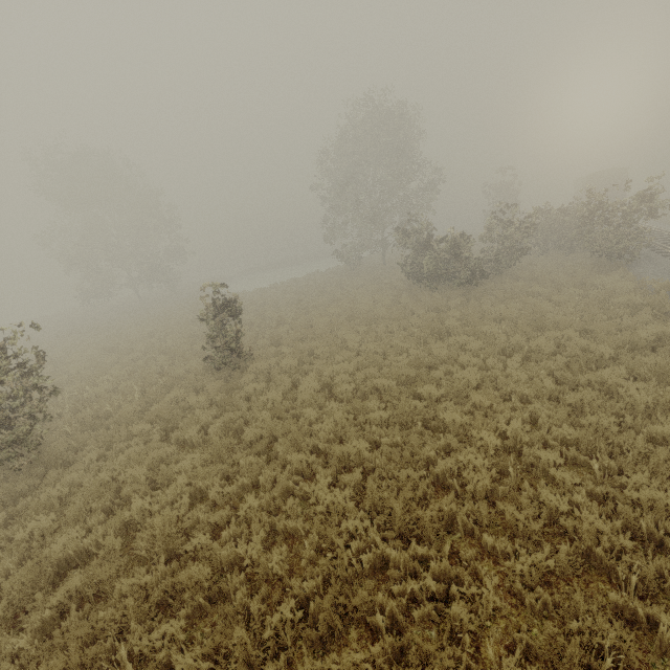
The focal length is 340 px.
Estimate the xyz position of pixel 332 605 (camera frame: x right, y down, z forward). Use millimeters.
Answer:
(-33, 3370, 4172)

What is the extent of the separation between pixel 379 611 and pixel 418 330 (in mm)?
9890

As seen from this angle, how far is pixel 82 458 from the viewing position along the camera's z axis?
30.1 ft

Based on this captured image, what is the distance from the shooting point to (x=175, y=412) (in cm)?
985

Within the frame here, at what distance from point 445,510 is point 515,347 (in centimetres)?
737

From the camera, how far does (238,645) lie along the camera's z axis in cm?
381

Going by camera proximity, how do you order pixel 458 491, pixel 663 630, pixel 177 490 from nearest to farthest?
pixel 663 630
pixel 458 491
pixel 177 490

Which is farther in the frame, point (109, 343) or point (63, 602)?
point (109, 343)

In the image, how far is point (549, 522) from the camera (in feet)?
16.8

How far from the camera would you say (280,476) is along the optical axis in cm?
687

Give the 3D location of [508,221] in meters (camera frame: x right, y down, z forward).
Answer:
(9.94, -6.52, 19.22)

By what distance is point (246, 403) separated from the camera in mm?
10164

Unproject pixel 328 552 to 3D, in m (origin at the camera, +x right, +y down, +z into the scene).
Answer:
(-0.10, 3.35, 5.17)

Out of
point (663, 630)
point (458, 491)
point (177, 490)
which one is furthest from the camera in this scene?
point (177, 490)

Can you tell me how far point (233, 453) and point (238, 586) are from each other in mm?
3000

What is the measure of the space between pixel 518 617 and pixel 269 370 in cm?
1005

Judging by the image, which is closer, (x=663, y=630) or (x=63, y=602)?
(x=663, y=630)

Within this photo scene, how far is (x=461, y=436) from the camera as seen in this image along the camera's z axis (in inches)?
276

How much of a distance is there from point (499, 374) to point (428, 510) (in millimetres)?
5423

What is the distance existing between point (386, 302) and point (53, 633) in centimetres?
1672

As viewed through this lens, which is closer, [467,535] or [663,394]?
[467,535]

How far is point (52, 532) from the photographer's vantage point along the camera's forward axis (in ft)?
20.7
